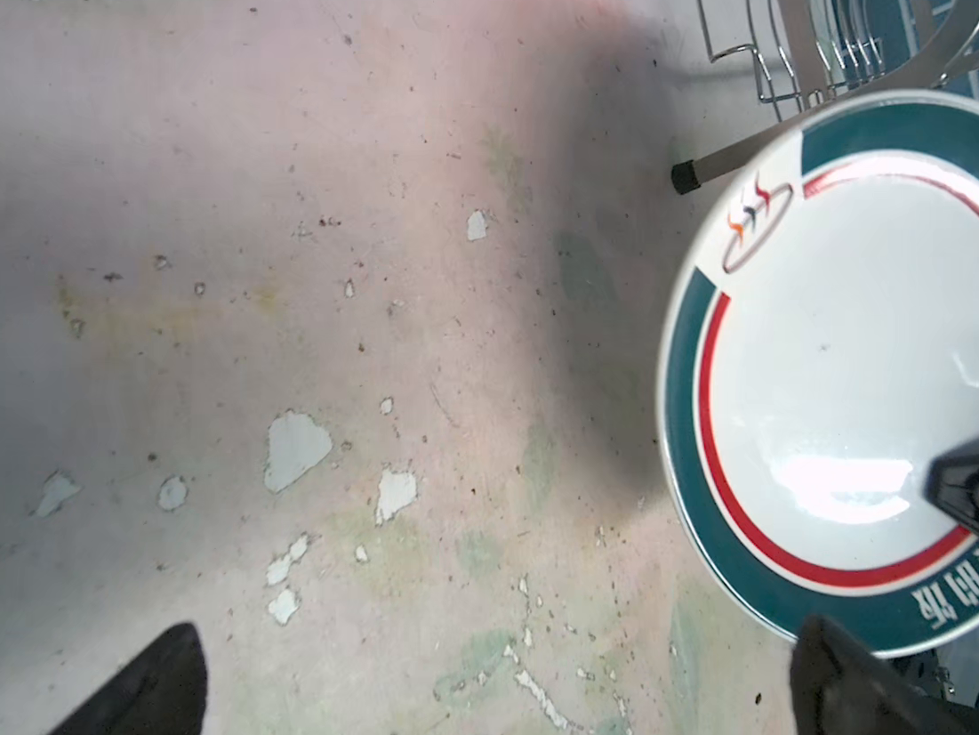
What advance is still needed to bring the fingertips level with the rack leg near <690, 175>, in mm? about 247 mm
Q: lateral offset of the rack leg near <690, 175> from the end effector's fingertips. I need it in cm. 10.3 cm to the right
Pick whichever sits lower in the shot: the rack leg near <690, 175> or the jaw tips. the jaw tips
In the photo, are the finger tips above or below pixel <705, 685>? above
